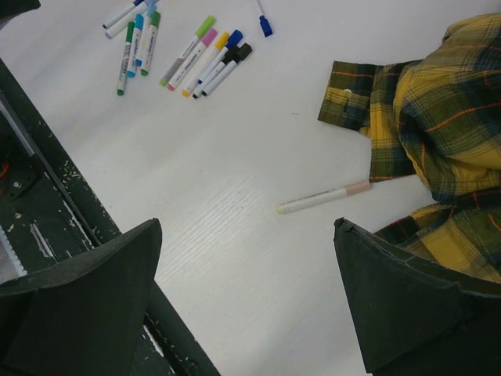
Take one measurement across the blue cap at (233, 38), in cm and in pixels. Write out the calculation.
True size: about 3.3 cm
Edges: (225, 47), (240, 32)
Size in pixels = sqrt((240 - 225)^2 + (47 - 32)^2) = 21 px
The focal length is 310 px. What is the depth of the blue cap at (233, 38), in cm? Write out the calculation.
Distance = focal length * true size / size in pixels = 310 * 3.3 / 21 = 48.7 cm
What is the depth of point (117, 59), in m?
0.537
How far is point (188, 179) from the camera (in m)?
0.451
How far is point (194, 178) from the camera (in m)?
0.449
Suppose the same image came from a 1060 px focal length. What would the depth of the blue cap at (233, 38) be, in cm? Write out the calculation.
Distance = focal length * true size / size in pixels = 1060 * 3.3 / 21 = 166.6 cm
